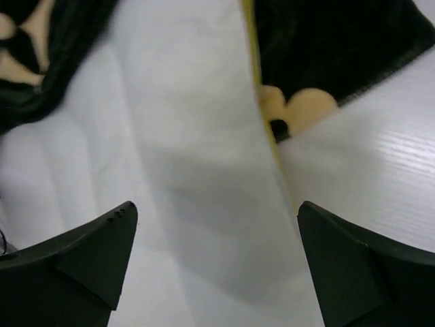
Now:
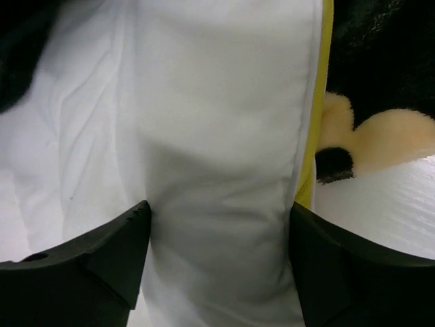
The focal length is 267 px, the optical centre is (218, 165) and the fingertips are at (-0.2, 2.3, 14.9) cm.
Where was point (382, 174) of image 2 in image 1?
[308, 132]
